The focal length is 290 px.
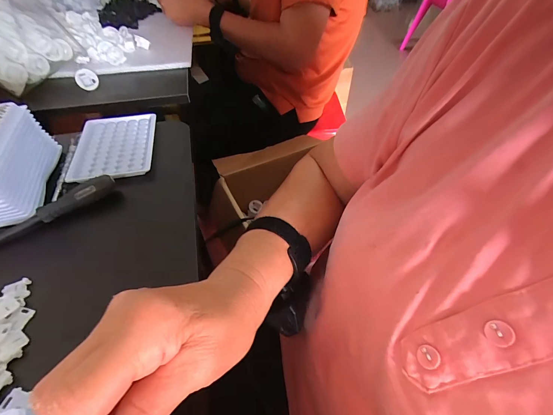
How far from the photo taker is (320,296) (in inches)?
10.24

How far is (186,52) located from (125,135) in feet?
1.709

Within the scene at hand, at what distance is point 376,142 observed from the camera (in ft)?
0.816

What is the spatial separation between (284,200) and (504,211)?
0.187 metres

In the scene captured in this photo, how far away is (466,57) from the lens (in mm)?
179

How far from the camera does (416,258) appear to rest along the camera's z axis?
0.185m

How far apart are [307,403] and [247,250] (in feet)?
0.583

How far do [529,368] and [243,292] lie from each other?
6.27 inches

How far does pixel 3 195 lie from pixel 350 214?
334 mm

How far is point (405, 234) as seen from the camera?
7.57 inches

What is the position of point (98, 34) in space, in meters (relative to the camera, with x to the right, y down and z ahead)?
(-0.328, -0.319, 0.539)

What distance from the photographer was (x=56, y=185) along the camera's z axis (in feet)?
1.139

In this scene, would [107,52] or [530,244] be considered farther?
[107,52]

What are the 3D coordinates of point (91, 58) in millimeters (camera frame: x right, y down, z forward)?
(-329, -265, 519)

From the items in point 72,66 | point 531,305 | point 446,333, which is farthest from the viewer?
point 72,66

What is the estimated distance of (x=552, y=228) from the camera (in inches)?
5.56

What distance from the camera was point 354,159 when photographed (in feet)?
0.913

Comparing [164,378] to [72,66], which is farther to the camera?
[72,66]

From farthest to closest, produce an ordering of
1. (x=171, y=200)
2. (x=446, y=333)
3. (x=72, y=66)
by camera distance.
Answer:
(x=72, y=66)
(x=171, y=200)
(x=446, y=333)

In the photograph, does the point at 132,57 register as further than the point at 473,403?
Yes

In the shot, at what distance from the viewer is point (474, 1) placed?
186 mm

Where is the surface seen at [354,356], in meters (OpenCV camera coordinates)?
(0.059, 0.113, 0.217)

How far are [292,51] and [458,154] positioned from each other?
1.853ft
